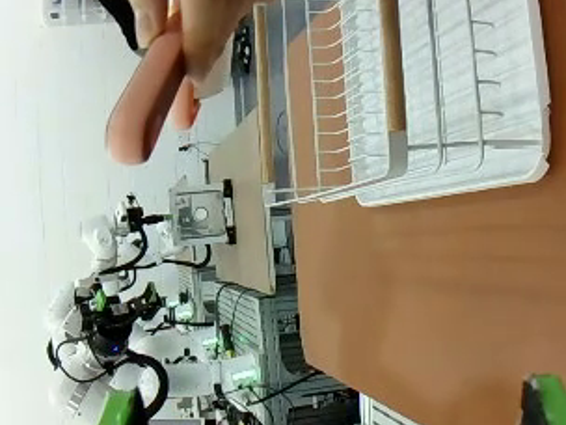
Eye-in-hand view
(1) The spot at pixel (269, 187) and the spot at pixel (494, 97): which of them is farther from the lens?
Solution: Of the two, the spot at pixel (269, 187) and the spot at pixel (494, 97), the farther is the spot at pixel (269, 187).
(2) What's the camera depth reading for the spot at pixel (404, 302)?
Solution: The camera depth at the spot at pixel (404, 302) is 32.6 inches.
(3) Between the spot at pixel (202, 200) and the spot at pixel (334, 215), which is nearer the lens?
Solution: Of the two, the spot at pixel (334, 215) and the spot at pixel (202, 200), the one nearest the camera is the spot at pixel (334, 215).
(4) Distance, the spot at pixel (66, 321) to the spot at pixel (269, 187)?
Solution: The spot at pixel (66, 321) and the spot at pixel (269, 187) are 41.7 inches apart.
